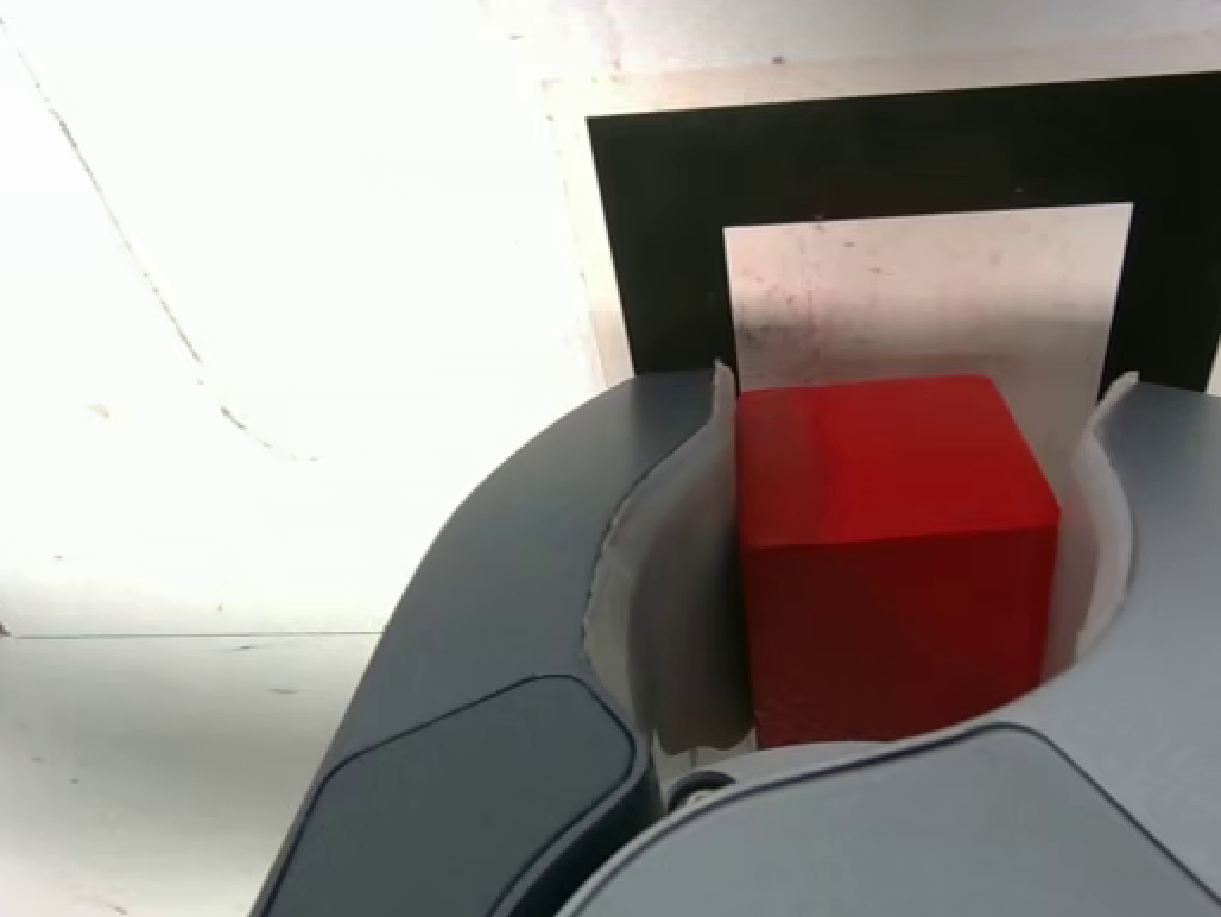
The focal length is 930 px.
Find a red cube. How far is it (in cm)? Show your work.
Pixel: (899, 516)
Opposite edges: (741, 569), (1054, 548)
Apparent size = √((1054 − 741)² + (569 − 548)²) = 314 px
Actual size ≈ 3.8 cm
Depth = focal length × actual size / apparent size = 930 × 3.8 / 314 = 11.3 cm
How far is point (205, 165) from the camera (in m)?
0.141
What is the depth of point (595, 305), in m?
0.153
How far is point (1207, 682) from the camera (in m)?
0.065
